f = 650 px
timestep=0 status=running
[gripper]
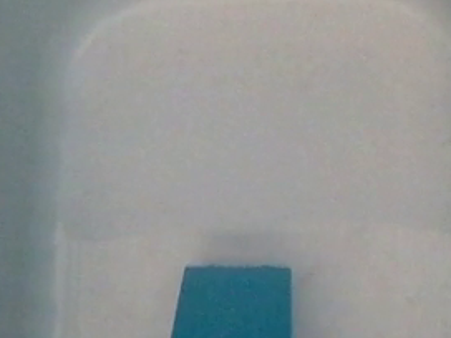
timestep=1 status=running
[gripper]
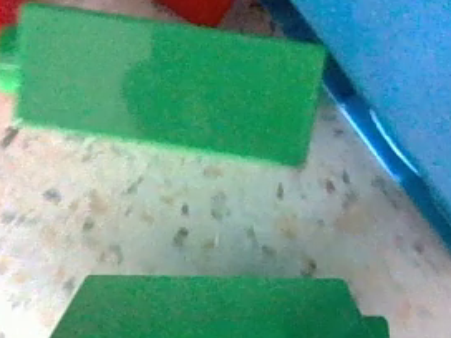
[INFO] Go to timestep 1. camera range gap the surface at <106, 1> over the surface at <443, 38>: 3.0 centimeters.
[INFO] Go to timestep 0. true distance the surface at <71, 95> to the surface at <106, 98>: 1.1 centimeters.
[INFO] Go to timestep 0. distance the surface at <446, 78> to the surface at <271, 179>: 6.3 centimeters.
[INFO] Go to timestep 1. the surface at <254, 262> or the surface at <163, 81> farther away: The surface at <254, 262>.
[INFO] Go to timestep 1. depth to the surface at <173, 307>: 8.4 centimeters.
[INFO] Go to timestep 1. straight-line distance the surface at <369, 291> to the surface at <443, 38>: 5.4 centimeters.
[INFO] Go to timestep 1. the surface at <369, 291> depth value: 11.9 centimeters.
